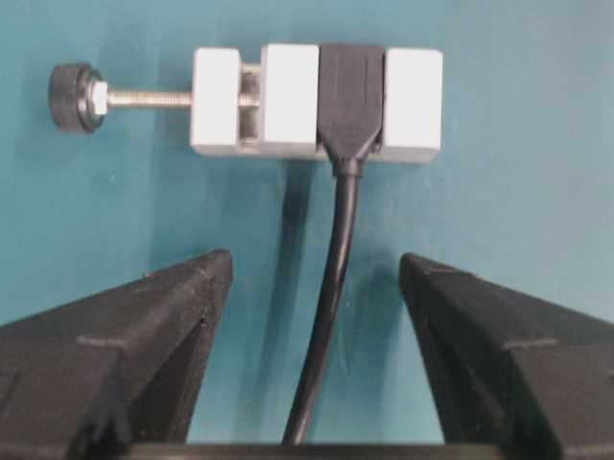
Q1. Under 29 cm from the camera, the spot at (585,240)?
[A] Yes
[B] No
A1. A

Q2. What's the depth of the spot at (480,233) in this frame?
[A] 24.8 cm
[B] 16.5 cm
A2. B

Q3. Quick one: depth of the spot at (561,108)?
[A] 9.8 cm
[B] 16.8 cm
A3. B

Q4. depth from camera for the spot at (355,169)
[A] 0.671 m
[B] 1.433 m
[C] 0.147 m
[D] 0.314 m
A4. C

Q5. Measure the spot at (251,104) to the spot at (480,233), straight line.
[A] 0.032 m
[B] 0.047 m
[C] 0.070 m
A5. C

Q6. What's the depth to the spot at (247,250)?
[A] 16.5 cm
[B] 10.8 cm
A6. A

